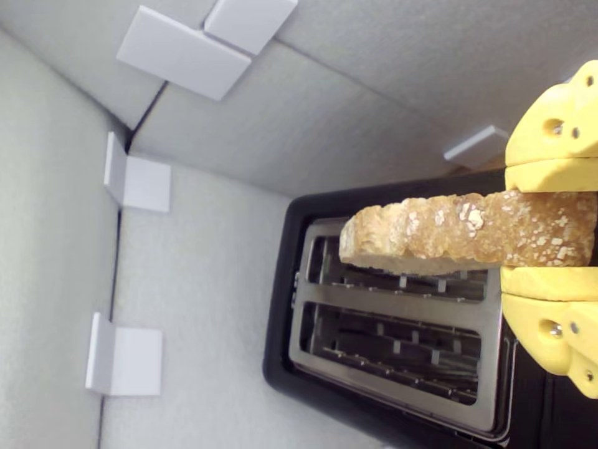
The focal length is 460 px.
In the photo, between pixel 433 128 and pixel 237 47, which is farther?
pixel 433 128

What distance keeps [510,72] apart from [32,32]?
0.51 metres

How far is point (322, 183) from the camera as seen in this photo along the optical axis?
2.462ft

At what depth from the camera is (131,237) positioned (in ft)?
1.94

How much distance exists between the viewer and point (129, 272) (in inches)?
22.43

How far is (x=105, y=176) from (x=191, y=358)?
25.2 cm

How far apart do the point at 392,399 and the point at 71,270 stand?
0.34m

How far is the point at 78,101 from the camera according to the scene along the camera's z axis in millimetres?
531

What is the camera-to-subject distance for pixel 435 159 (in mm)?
707

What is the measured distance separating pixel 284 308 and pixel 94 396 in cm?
23.0

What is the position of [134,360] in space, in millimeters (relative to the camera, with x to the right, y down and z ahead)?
(-193, 159, 526)

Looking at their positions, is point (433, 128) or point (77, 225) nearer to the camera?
point (77, 225)

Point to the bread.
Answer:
[463, 234]

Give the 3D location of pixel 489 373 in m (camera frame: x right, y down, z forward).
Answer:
(0.136, 0.107, 0.346)

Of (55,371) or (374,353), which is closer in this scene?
(55,371)

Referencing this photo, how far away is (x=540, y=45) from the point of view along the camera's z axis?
517 mm

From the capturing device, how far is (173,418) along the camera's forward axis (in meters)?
0.53

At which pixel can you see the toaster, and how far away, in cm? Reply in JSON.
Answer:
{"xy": [399, 386], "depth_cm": 40.8}

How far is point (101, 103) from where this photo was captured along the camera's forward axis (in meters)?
0.56
